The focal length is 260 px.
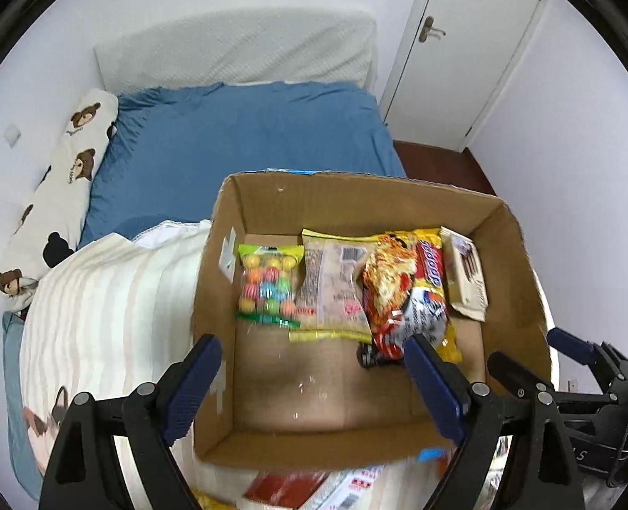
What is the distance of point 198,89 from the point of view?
0.99 metres

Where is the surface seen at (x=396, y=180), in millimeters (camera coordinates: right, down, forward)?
(80, -73, 234)

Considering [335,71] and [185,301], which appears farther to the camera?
[335,71]

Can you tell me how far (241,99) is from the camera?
97.9 centimetres

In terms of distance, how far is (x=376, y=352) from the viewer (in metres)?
0.25

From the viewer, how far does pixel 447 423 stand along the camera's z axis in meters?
0.06

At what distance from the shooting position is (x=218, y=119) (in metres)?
0.91

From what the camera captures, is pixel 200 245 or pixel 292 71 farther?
pixel 292 71

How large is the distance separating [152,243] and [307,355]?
1.106 ft

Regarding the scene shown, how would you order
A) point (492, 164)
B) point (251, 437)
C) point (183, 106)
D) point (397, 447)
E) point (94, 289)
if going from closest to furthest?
point (397, 447) → point (251, 437) → point (94, 289) → point (183, 106) → point (492, 164)

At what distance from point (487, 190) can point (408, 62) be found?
3.721 feet

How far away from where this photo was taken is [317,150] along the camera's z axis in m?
0.86

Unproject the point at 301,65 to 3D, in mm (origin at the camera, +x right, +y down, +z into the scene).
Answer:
(-62, -971, 1042)

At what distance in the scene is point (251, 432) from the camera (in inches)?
8.25

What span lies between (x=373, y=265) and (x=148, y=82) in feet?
4.78

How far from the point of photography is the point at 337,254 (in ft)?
0.85

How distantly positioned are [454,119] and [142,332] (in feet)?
6.85

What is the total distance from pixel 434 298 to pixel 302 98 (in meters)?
1.09

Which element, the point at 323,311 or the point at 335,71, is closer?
the point at 323,311

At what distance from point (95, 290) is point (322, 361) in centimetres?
29.1

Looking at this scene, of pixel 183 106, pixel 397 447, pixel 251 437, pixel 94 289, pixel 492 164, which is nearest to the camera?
pixel 397 447

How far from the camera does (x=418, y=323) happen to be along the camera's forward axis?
0.24 meters

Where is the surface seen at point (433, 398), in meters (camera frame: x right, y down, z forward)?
(0.044, 0.052, 0.075)
